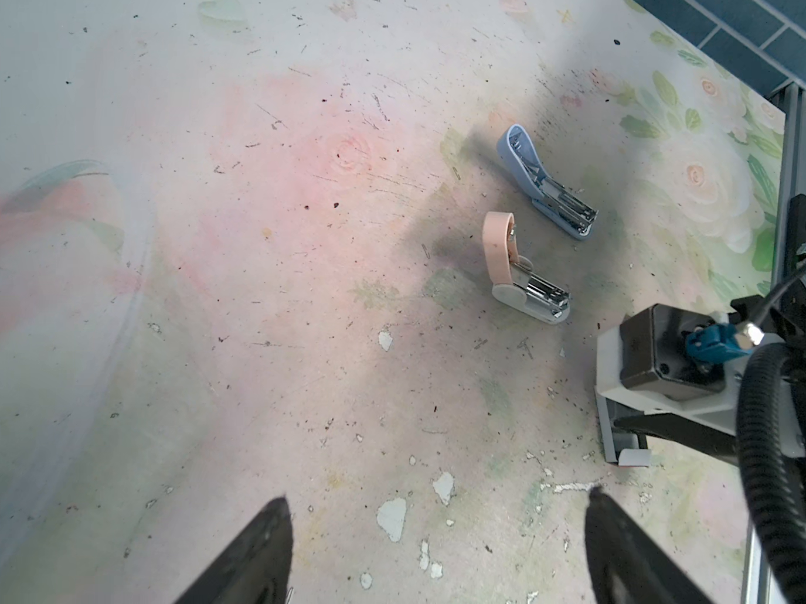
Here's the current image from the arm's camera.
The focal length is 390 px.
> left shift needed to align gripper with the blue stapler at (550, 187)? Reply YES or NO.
NO
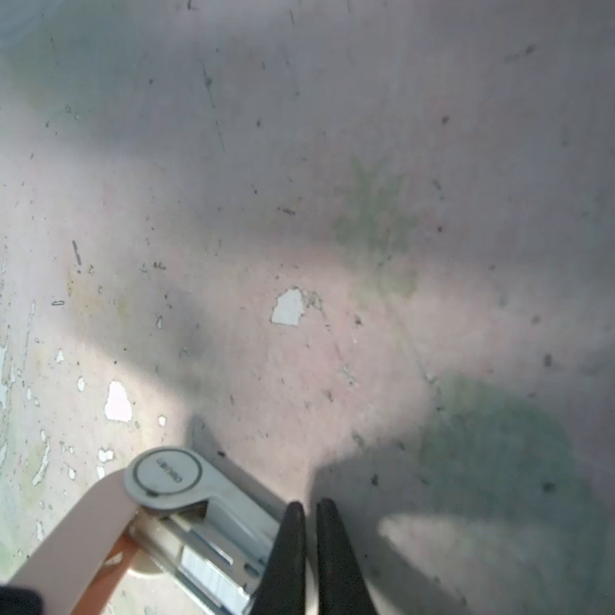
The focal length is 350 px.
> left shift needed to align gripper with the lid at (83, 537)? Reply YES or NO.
YES
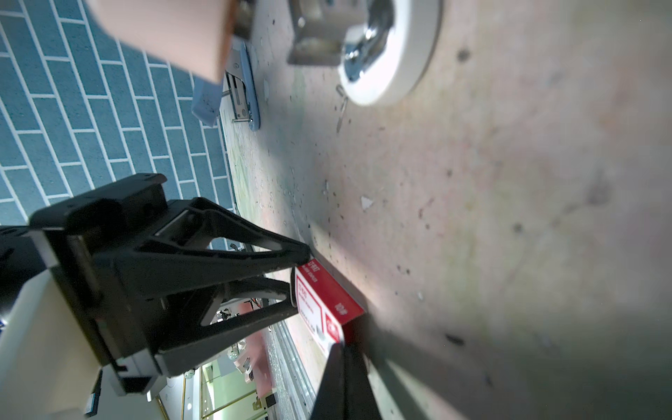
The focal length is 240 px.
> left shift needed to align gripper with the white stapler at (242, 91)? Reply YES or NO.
YES
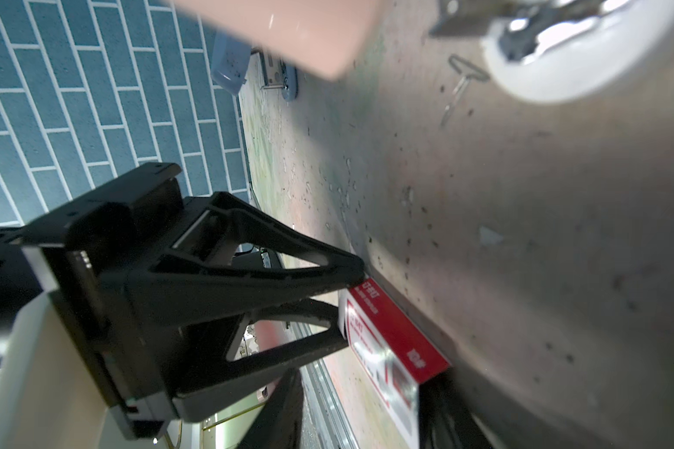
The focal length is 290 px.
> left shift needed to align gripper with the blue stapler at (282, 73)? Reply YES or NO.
YES
